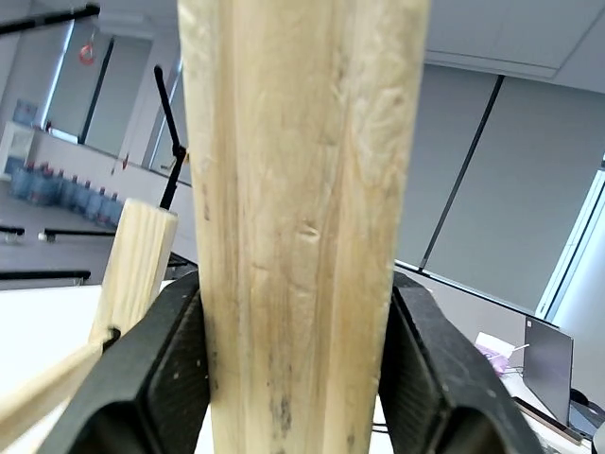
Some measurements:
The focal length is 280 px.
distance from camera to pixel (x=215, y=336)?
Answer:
Estimated at 7.1 cm.
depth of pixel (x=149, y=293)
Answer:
About 23.8 cm.
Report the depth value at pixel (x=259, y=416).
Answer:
The camera is 7.4 cm from pixel (x=259, y=416).
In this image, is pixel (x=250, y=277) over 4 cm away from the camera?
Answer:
yes
